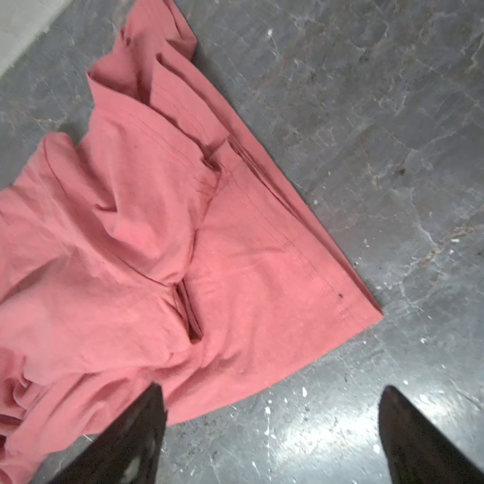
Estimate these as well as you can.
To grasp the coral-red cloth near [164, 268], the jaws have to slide left.
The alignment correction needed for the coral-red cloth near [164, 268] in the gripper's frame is 9.3 cm left and 3.9 cm down.
